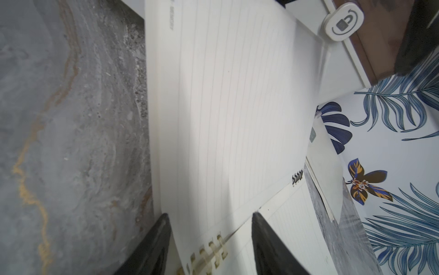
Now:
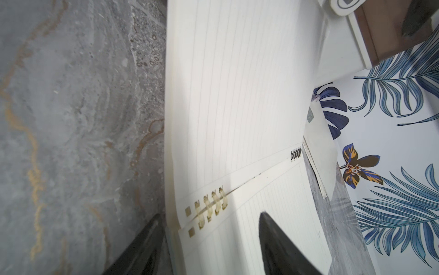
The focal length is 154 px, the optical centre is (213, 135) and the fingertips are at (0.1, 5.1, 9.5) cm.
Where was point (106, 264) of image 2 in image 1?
out of view
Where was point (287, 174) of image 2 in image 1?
[289, 201]
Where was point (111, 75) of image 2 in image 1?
[117, 132]
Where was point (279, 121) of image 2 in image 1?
[281, 152]
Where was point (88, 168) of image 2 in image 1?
[95, 232]
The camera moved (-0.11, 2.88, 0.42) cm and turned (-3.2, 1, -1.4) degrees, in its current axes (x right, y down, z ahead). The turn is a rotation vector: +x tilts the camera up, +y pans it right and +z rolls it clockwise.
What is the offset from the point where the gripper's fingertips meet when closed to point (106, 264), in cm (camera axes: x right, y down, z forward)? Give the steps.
Same point in image 1: out of view, so can't triangulate
Estimated depth ≈ 8.4 cm
Right of the camera ≈ -5.8 cm
Down from the camera ≈ 6.6 cm
Offset = (right, down, depth) − fingertips = (-5.8, 6.6, 8.4) − (0.1, 5.1, 9.5) = (-5.9, 1.5, -1.1) cm
Would closing now pinch that exact spot? no
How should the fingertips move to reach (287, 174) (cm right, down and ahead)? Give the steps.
Same point in image 1: (289, 201)
Lens distortion: small, but non-square pixels can throw off triangulation
Estimated depth ≈ 23.0 cm
Right of the camera ≈ 11.0 cm
Down from the camera ≈ 5.5 cm
Offset = (right, down, depth) − fingertips = (11.0, 5.5, 23.0) − (0.1, 5.1, 9.5) = (10.9, 0.4, 13.5) cm
Would closing now pinch that exact spot? no
